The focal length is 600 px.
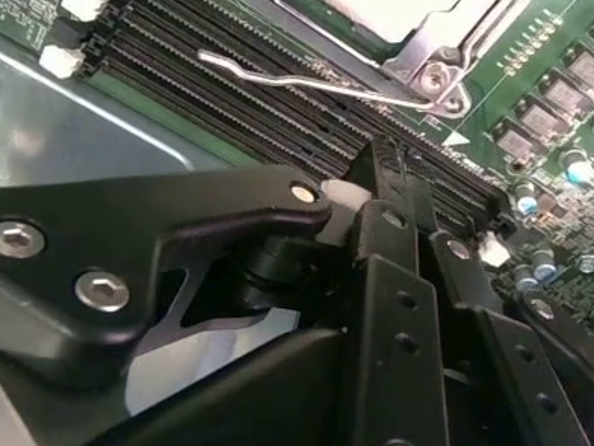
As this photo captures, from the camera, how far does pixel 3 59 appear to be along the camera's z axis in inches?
7.40

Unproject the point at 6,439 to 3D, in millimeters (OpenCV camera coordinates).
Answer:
(-31, 24, 68)

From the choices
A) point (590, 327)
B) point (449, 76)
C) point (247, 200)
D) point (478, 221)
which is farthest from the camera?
point (590, 327)

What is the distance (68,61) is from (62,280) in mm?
123

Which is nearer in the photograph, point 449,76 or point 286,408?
point 286,408

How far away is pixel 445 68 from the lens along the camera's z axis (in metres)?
0.172

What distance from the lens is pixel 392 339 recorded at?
3.19 inches

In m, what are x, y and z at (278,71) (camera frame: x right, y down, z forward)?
(-0.005, -0.047, 0.185)

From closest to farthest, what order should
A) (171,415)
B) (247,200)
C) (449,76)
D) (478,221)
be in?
(171,415), (247,200), (449,76), (478,221)

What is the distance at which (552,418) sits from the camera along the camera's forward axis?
0.257ft

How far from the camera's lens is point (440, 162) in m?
0.193

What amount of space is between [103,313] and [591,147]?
16.9 centimetres

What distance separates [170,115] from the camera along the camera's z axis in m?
0.199

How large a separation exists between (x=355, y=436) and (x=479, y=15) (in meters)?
0.133

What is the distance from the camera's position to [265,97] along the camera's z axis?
0.190m

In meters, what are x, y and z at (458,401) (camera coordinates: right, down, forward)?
(0.024, 0.026, 0.086)

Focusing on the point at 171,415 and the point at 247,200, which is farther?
the point at 247,200

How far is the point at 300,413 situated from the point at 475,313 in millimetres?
40

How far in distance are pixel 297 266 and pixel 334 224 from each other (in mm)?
13

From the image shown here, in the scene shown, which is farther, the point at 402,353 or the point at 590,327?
the point at 590,327

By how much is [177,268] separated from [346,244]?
0.035m

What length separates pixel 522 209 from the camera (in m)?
0.195

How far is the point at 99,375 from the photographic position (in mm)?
71
